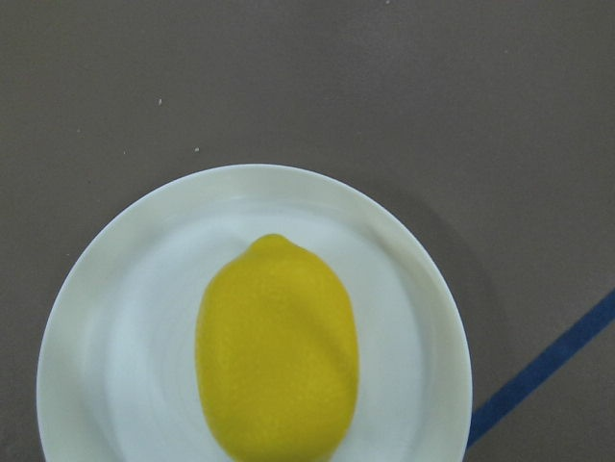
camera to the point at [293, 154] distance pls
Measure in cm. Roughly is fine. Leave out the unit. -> 22
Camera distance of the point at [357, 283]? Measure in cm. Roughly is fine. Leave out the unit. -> 20
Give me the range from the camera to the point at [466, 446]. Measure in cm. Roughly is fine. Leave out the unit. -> 20
